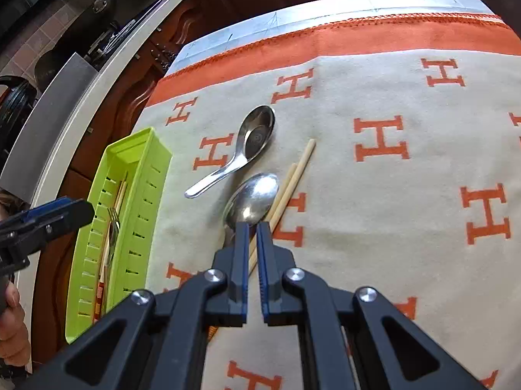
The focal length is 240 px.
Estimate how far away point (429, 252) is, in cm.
11.9
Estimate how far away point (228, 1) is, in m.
0.78
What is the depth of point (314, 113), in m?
0.22
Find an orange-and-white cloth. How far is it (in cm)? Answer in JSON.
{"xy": [425, 196], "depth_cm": 13.8}
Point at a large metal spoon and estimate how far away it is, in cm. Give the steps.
Location: (252, 200)
Edges: (225, 232), (274, 174)
Apparent size = sqrt((274 - 225)^2 + (232 - 174)^2) = 76 px
Actual size ≈ 6.8 cm
Depth = focal length * actual size / apparent size = 240 * 6.8 / 76 = 21.5 cm
